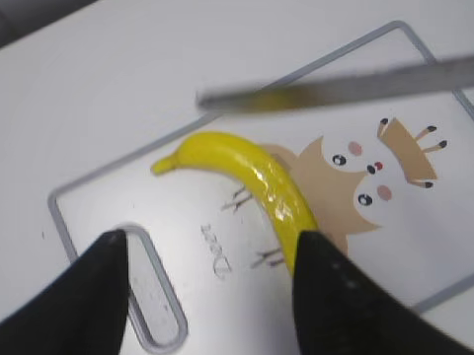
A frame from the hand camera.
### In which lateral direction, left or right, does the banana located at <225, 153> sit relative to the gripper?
right

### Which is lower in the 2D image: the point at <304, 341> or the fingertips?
the point at <304, 341>

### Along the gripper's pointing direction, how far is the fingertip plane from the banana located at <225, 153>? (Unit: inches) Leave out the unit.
10.1

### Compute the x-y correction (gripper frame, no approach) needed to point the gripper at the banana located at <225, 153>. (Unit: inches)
right by 0.7, down by 3.0

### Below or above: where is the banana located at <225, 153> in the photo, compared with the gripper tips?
above

